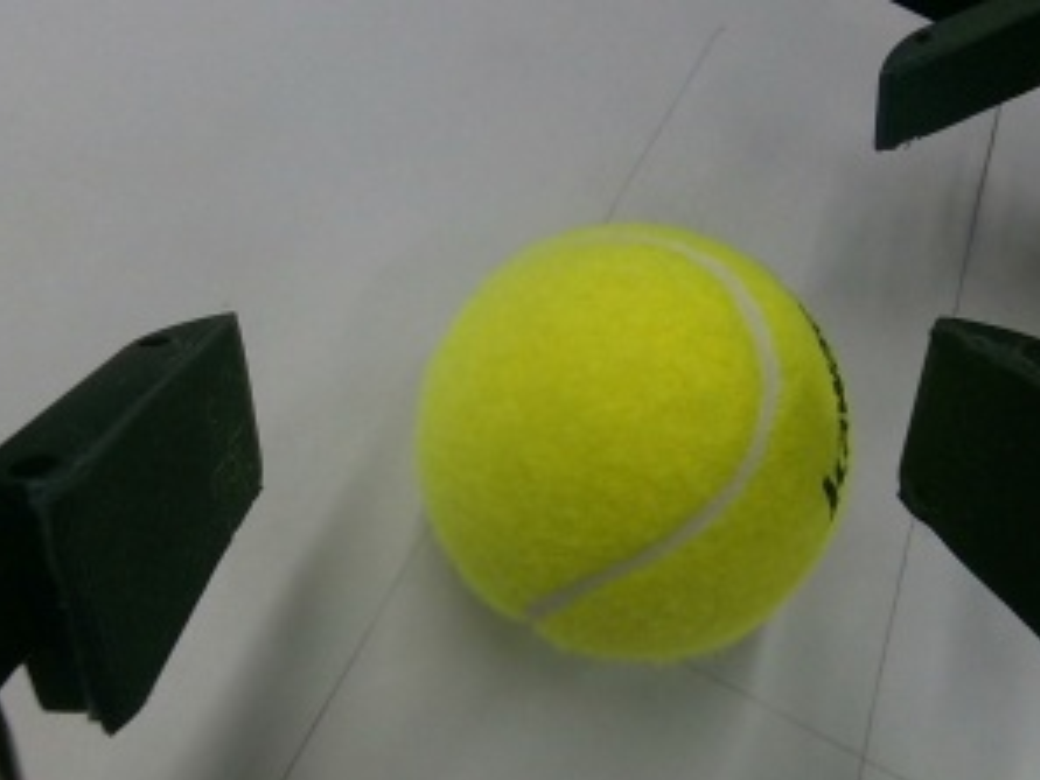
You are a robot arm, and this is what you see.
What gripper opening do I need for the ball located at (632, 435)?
roughly 5.9 cm
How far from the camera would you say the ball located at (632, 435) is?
roughly 9.0 cm
